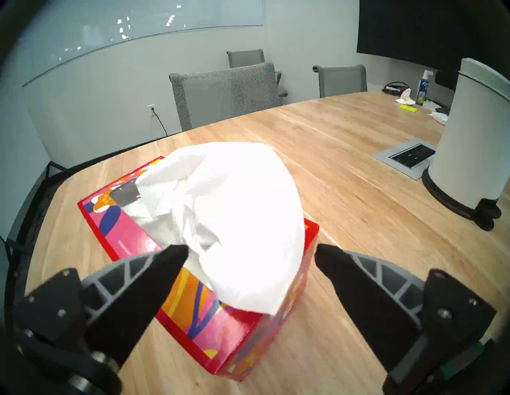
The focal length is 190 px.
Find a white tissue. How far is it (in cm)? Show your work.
Position in the image: (225, 199)
Edges: (186, 268), (282, 162)
Span in the image = √((282 - 186)² + (268 - 162)²) = 143 px
Physical span ≈ 9.9 cm
Depth = focal length × physical span / span in the image = 190 × 9.9 / 143 = 13.2 cm
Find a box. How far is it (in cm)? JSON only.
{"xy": [225, 338], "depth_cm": 9.4}
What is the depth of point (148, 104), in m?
1.990
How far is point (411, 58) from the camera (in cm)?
84.3
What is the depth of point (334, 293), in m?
0.220
